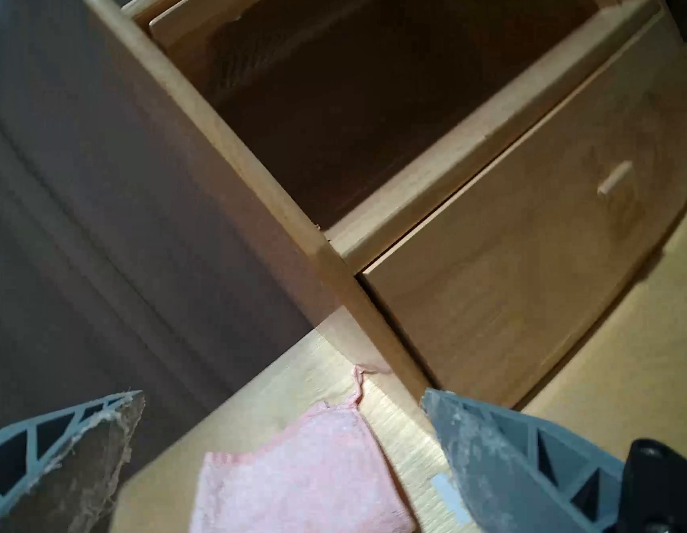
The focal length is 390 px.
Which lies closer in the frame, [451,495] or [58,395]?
[451,495]

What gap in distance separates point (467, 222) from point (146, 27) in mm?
255

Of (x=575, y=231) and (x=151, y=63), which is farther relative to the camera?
(x=575, y=231)

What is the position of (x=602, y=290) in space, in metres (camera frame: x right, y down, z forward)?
(0.212, 0.018, 0.314)

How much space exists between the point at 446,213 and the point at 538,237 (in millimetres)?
81

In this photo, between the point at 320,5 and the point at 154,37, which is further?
the point at 320,5

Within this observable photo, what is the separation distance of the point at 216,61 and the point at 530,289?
1.094 ft

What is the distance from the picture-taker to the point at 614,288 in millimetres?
321

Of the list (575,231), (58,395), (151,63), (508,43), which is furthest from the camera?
(58,395)

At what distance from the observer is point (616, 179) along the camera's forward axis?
0.30m

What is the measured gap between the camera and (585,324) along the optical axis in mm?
313

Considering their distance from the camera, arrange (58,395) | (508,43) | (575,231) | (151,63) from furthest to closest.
1. (58,395)
2. (508,43)
3. (575,231)
4. (151,63)

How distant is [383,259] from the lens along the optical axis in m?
0.24

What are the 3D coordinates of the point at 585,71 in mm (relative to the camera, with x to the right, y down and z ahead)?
(185, -148, 285)

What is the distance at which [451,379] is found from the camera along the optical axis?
0.886 ft

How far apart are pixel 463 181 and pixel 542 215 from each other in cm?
7.1

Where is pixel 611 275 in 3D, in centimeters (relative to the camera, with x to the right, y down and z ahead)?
(22.1, 0.6, 31.6)

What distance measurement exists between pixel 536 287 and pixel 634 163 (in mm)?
145

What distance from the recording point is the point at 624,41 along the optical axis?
0.985ft

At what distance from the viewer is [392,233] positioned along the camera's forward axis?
0.24 metres

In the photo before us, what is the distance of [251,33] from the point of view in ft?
1.15

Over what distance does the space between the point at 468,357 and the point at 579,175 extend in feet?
0.52

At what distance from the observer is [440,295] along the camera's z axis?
0.26m
